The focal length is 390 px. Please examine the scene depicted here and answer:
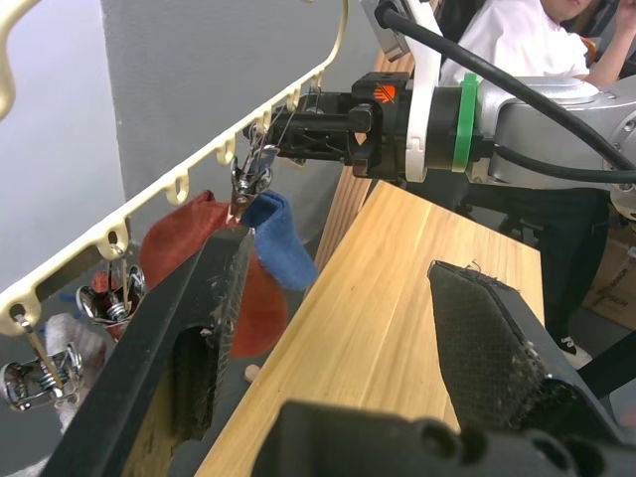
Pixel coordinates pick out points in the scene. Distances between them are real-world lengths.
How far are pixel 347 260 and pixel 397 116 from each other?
0.196m

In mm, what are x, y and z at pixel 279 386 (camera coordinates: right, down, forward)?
(-27, 113, 295)

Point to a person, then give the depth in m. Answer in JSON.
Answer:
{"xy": [536, 30], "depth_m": 1.017}

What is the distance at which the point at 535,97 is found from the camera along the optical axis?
18.9 centimetres

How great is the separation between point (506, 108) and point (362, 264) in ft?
0.718

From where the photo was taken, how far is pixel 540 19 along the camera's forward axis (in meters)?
1.015

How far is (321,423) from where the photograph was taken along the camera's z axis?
0.053m

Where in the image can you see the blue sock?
(284, 242)

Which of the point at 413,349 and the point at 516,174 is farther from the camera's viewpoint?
the point at 413,349

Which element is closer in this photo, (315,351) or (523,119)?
(523,119)

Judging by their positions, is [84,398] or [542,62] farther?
[542,62]

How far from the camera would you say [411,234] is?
0.464 meters

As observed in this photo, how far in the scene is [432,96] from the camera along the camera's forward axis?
22.0 cm

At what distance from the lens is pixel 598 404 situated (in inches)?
2.39

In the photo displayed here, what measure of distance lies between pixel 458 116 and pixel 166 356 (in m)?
0.209

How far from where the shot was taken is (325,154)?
0.790 feet

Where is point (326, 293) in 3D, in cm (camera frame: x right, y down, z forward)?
(1.0, 5.1, 35.8)

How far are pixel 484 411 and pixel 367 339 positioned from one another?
10.82 inches

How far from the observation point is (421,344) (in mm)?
363
